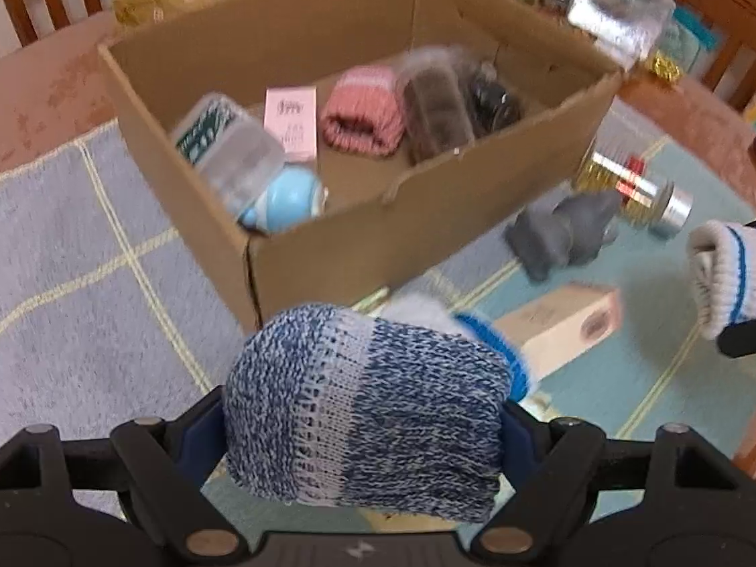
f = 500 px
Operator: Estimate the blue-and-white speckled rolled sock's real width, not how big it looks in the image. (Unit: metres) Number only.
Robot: 0.069
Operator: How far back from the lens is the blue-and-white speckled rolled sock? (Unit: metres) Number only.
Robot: 0.116
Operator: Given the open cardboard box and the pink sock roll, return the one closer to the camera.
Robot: open cardboard box
